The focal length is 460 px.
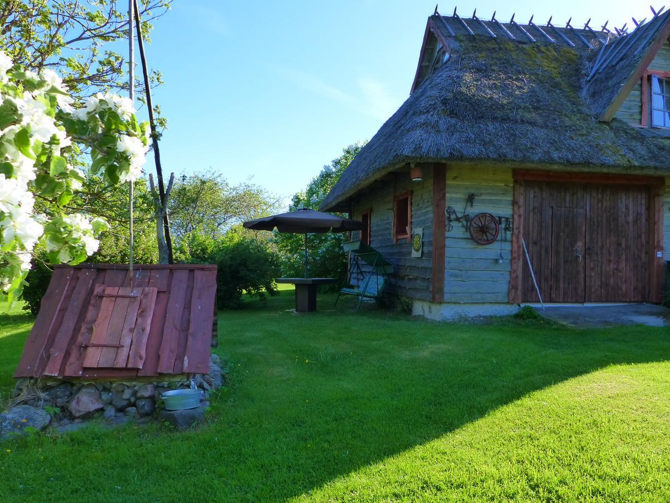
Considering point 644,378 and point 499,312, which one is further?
point 499,312

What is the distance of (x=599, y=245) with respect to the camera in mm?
8086

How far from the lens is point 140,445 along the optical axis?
301 cm

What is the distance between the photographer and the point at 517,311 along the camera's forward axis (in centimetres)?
757

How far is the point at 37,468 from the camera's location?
2.73 meters

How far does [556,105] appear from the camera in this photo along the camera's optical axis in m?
8.37

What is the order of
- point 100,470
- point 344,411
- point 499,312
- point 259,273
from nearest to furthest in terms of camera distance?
point 100,470 < point 344,411 < point 499,312 < point 259,273

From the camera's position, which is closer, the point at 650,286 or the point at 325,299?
the point at 650,286

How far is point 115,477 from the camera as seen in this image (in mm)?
2625

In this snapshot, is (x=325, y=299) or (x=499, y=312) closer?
(x=499, y=312)

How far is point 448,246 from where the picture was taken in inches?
296

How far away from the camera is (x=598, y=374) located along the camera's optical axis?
4184 mm

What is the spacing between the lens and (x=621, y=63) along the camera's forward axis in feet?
28.5

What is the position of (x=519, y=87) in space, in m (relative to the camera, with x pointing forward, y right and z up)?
(8.60, 3.43, 3.05)

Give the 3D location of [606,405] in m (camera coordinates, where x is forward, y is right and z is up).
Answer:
(3.40, 1.99, -1.13)

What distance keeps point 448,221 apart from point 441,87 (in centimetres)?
262

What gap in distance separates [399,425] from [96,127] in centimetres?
260

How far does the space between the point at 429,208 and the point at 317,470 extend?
583 centimetres

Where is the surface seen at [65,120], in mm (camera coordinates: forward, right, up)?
(2225, -1296, 627)

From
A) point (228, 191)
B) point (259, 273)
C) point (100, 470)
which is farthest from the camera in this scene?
point (228, 191)

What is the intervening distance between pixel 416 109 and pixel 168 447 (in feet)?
24.0

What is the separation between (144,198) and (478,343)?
19.9 ft

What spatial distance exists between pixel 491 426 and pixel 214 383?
2.31 metres
